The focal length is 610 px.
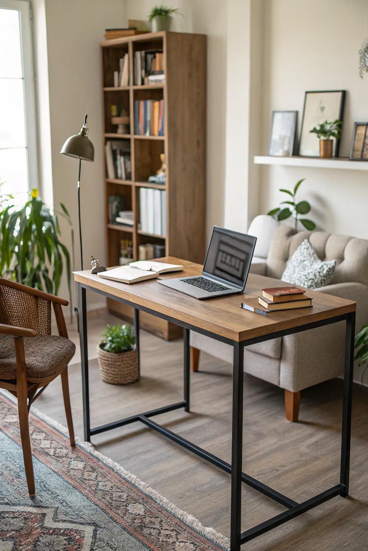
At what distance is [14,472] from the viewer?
2.67 meters

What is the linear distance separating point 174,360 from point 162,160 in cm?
153

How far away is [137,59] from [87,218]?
1.32 m

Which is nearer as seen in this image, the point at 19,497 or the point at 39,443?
the point at 19,497

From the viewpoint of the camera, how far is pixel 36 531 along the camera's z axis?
2.27 m

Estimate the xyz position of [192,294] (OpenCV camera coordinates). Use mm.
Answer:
(35, 76, 2445)

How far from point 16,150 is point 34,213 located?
36.1 inches

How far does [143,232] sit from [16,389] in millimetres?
2314

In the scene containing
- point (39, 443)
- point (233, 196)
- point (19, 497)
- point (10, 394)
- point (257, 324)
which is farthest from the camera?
point (233, 196)

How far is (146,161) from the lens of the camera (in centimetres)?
470

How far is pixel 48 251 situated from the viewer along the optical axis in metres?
4.10

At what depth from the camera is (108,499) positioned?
246 cm

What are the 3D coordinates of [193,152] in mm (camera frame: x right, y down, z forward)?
(69, -892, 4387)

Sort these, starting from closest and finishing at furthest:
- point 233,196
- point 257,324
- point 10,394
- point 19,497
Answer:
point 257,324 → point 19,497 → point 10,394 → point 233,196

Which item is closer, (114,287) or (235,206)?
(114,287)

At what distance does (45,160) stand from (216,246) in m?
2.52

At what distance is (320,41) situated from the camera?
12.0 feet

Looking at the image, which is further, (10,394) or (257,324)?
(10,394)

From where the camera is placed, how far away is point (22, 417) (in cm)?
246

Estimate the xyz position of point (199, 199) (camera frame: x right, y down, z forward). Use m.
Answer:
(0.12, -0.56, 4.50)

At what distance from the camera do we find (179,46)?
414cm

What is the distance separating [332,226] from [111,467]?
201cm

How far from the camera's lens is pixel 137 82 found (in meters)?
4.45
